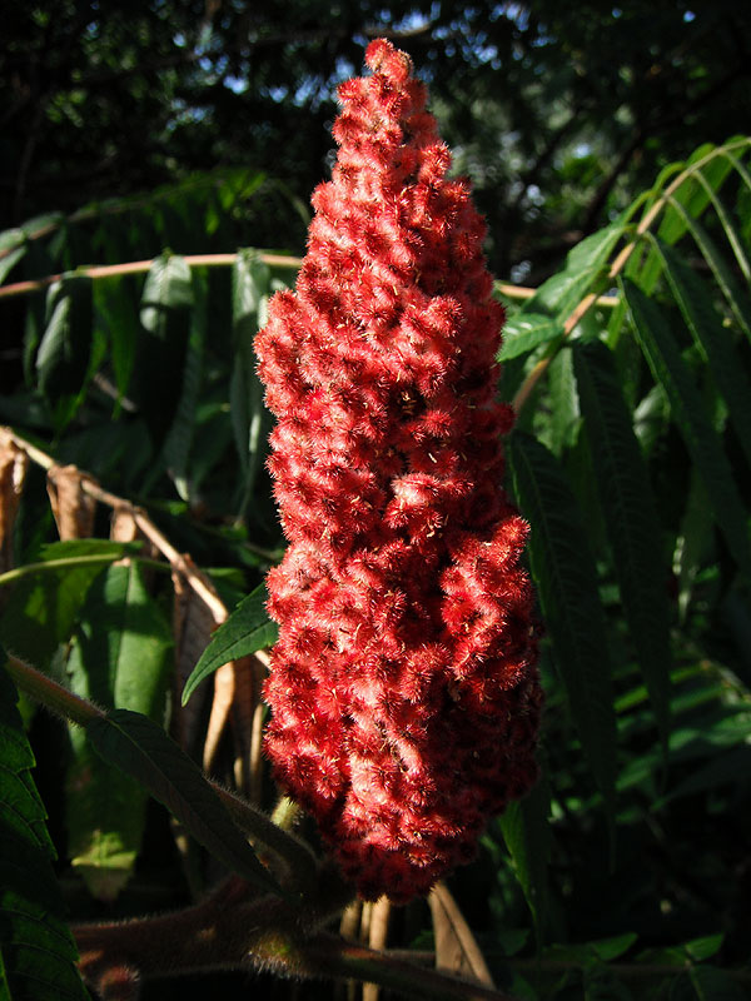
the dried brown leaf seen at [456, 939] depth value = 32.0 cm
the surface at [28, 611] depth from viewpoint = 32.7 cm
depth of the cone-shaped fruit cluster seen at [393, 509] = 26.3 cm
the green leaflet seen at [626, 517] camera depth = 31.5 cm
